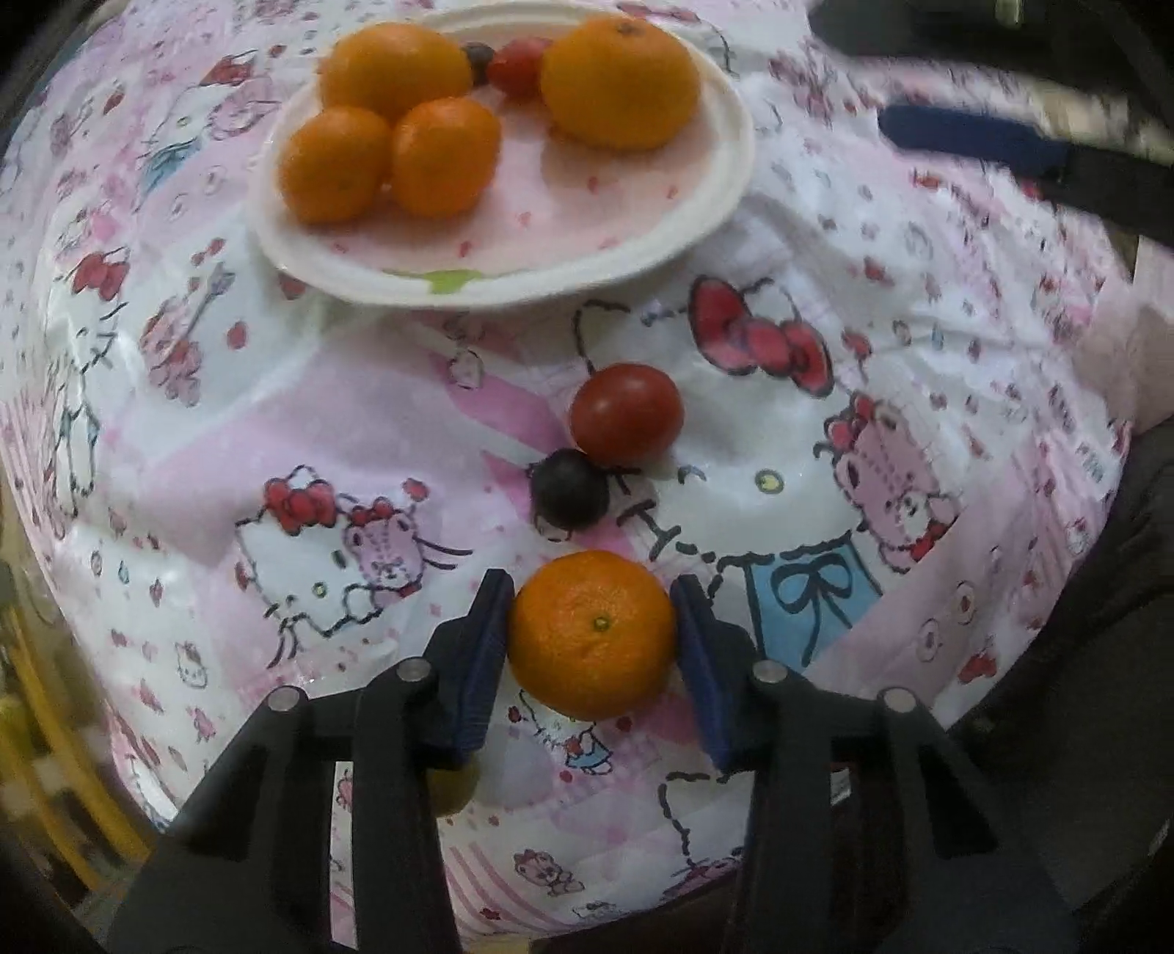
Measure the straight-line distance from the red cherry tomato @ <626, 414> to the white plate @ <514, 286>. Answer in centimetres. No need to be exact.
5 centimetres
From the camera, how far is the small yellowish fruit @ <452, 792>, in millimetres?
98 millimetres
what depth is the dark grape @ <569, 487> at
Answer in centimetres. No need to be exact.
13 centimetres
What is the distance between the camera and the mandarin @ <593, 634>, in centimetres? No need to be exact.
10 centimetres
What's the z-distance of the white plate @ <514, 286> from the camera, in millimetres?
114 millimetres
